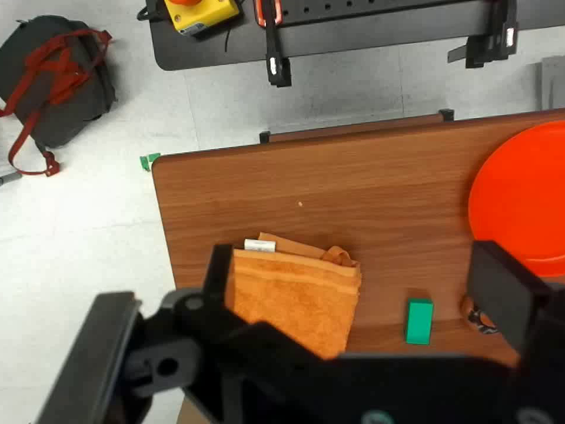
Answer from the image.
Operator: does the cloth located at column 293, row 295 sit further than 100 centimeters away from the lens
Robot: No
Operator: I'm trying to tell which is farther from the camera, pixel column 446, row 196 or pixel column 152, row 364.
Robot: Pixel column 446, row 196
Operator: Can you tell me which is farther away, the desk located at column 311, row 171 or pixel column 25, row 185?
Robot: Pixel column 25, row 185
Operator: Give me the range from the camera to pixel column 322, row 284. I need it in centimeters.
Robot: 56.3 centimeters
Operator: For this image, determine the depth of pixel column 428, row 141. I need it in centimeters.
Robot: 51.1 centimeters
Operator: How far is pixel column 471, row 53 from where the picture was taken (centimeters)?
Robot: 55.0 centimeters
Operator: What is the depth value of pixel column 479, row 323 (centimeters)?
Robot: 55.2 centimeters
Operator: How much is the distance from the desk located at column 311, row 171 to the cloth located at column 293, row 295 (centimeters)?
Robot: 16.9 centimeters
